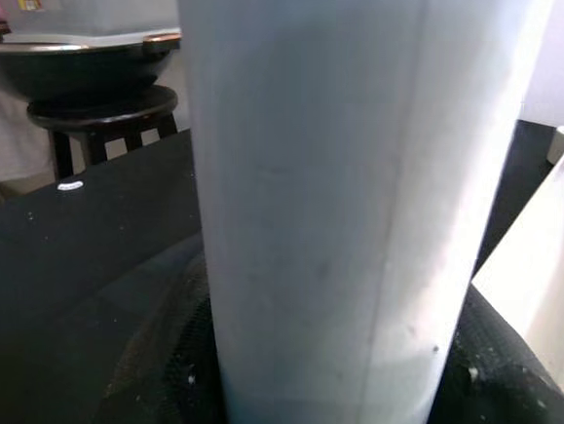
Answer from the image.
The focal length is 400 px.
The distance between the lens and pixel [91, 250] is 0.27 m.
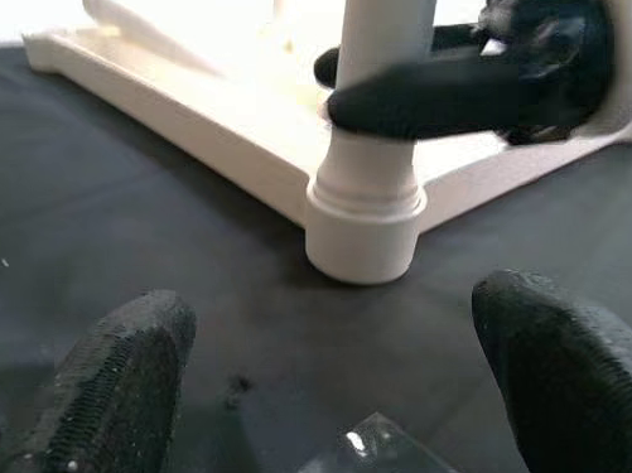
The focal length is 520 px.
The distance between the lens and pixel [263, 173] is 0.29 m.
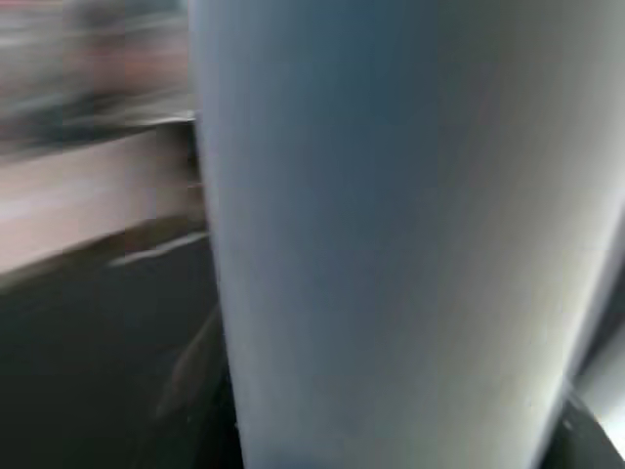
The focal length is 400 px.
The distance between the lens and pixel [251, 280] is 0.06 m.
